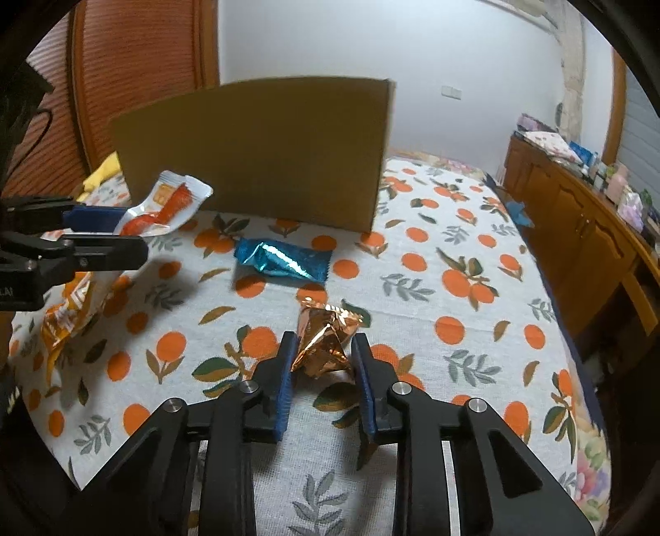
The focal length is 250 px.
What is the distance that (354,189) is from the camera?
18.1 centimetres

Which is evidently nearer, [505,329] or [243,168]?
[505,329]

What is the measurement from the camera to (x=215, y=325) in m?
0.140

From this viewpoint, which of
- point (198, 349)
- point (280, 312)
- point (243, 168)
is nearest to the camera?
point (198, 349)

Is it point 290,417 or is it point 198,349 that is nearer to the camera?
point 290,417

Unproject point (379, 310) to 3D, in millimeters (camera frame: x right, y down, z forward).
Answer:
(34, 23, 151)

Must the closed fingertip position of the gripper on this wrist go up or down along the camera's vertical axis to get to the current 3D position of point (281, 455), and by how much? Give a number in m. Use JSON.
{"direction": "down", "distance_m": 0.044}

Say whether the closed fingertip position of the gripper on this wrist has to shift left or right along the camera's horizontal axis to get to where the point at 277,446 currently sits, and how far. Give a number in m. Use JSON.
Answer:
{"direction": "left", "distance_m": 0.022}

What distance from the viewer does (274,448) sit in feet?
0.304

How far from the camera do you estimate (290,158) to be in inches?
6.92

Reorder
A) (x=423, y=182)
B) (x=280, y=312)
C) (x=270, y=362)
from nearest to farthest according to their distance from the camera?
(x=270, y=362), (x=280, y=312), (x=423, y=182)

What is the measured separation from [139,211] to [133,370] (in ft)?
0.355

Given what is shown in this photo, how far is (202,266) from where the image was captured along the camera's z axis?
0.580 ft

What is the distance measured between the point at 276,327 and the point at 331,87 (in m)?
0.153

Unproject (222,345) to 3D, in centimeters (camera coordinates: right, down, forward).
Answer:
(-5.7, 4.1, 13.1)

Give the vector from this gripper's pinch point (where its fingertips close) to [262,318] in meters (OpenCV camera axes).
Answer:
(-0.037, -0.010, 0.016)

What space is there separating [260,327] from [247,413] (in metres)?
0.075

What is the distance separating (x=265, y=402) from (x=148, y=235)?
12.1 centimetres

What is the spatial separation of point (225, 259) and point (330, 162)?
0.347ft

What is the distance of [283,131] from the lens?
16.1 centimetres

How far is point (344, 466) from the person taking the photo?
87mm

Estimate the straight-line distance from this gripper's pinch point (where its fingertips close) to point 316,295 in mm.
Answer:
38

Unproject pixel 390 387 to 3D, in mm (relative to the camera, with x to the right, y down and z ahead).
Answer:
(22, 38, 76)

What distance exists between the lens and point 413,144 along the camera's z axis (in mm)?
1816

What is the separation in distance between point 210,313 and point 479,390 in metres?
0.165

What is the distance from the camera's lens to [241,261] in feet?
0.532

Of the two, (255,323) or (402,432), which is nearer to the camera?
(402,432)
